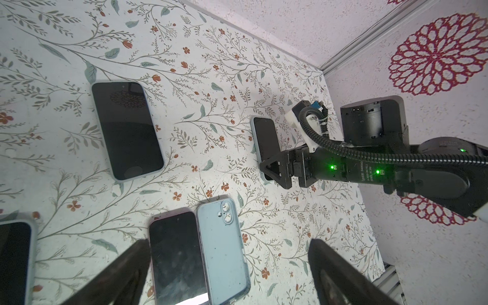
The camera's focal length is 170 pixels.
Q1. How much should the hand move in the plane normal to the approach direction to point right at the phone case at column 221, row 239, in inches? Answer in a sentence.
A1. Shift 0.5 inches left and 6.9 inches down.

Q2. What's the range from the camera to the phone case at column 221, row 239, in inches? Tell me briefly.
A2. 11.7 inches.

